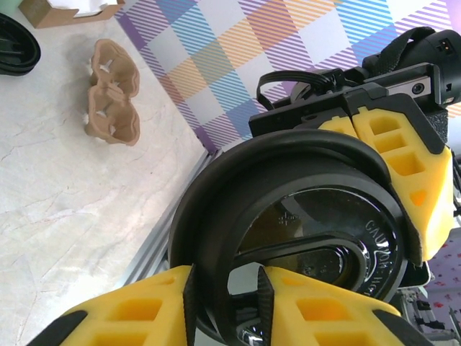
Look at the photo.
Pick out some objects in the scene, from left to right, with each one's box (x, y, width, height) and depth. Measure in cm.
1. black plastic cup lid: [0, 14, 41, 62], 41.7 cm
2. brown cardboard box: [19, 0, 106, 28], 46.0 cm
3. brown cardboard cup carrier: [85, 39, 55, 107], 59.1 cm
4. checkered tablecloth: [117, 0, 344, 151], 73.1 cm

